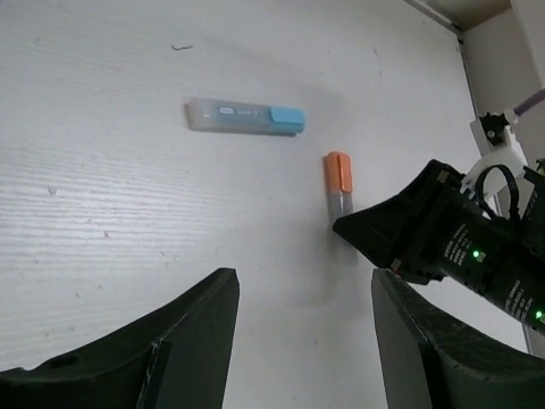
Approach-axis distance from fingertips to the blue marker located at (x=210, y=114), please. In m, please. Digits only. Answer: 0.212
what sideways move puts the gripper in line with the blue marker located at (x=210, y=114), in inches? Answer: 3.2 left
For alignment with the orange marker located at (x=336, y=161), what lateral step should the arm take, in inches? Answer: 0.9 right
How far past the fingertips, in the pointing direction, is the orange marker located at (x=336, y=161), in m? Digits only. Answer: 0.248
